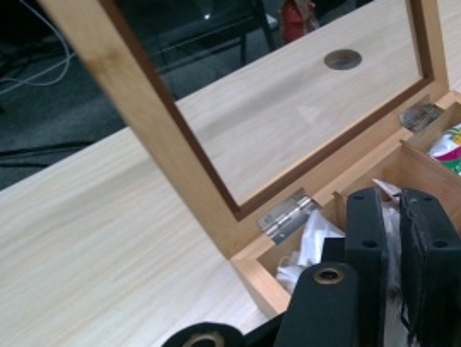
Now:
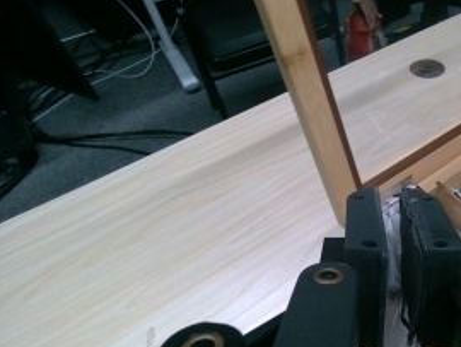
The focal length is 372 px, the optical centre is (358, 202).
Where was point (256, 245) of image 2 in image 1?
[146, 279]
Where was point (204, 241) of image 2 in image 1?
[82, 281]
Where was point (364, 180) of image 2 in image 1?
[242, 201]
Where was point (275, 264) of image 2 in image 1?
[167, 299]
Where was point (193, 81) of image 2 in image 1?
hidden
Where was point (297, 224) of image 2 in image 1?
[195, 249]
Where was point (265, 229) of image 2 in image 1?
[157, 259]
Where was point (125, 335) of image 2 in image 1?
out of view
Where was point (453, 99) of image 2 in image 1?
[346, 96]
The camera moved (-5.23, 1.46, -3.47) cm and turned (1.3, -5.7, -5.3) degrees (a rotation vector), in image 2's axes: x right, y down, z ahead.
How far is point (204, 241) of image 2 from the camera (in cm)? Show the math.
Same point in image 1: (82, 281)
Lens distortion: small
Corrected for the turn = (82, 281) rotated by (-1.3, 5.7, 5.3) degrees = (129, 262)
Parallax in x = 129 − 204 = -75 px
Pixels from centre = 129 − 358 = -229 px
Depth = (focal length × move right − pixels from centre × move ahead) / parallax = (372 × (-5.23) − (-229) × (-3.47)) / (-75) = (-1945.56 − 794.63) / (-75) = -2740.19 / (-75) = 36.5 cm
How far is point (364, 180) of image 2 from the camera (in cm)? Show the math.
Same point in image 1: (242, 201)
Lens distortion: small
Corrected for the turn = (242, 201) rotated by (-1.3, 5.7, 5.3) degrees = (282, 201)
Parallax in x = 282 − 364 = -82 px
Pixels from centre = 282 − 358 = -76 px
Depth = (focal length × move right − pixels from centre × move ahead) / parallax = (372 × (-5.23) − (-76) × (-3.47)) / (-82) = (-1945.56 − 263.72) / (-82) = -2209.28 / (-82) = 26.9 cm
